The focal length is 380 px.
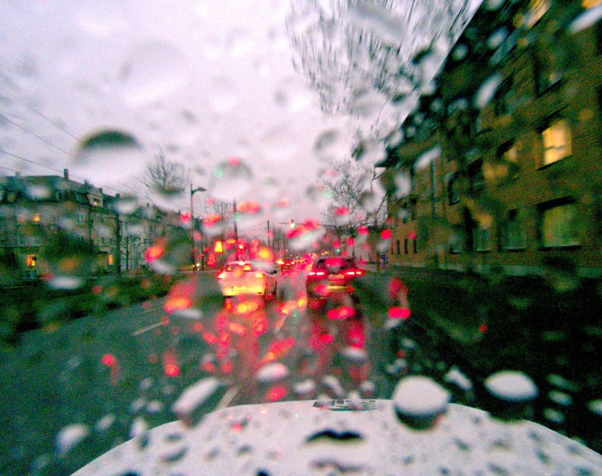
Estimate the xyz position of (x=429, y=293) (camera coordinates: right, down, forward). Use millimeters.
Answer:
(4555, 1925, 13020)

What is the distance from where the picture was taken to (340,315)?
11262 mm

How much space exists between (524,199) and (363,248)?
10.8 metres

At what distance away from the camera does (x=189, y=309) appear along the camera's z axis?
12.7 m

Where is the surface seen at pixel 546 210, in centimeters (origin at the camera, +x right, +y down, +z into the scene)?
(1102, -124, 1614)

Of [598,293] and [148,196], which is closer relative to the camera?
[598,293]

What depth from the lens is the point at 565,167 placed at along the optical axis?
14.4 metres

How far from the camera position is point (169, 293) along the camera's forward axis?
60.3 ft

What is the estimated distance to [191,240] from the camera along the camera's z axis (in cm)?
6995

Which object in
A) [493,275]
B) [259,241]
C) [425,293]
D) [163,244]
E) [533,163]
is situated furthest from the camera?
[259,241]

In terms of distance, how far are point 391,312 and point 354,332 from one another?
1.32 metres

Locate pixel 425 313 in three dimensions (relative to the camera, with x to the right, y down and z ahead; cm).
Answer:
(298, 177, 879)

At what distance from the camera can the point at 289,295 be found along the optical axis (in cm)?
1139

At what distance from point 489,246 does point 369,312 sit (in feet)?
43.4

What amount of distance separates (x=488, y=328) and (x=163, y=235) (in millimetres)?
19044

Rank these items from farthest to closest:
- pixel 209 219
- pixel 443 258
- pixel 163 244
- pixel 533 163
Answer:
pixel 209 219 > pixel 443 258 > pixel 163 244 > pixel 533 163

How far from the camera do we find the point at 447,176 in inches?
1090

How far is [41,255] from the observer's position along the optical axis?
67.4m

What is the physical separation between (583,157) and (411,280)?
29.4ft

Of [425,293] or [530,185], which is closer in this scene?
[425,293]

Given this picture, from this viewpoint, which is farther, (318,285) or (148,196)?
(148,196)

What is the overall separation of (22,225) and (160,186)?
5882 centimetres

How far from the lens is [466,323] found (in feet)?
23.2
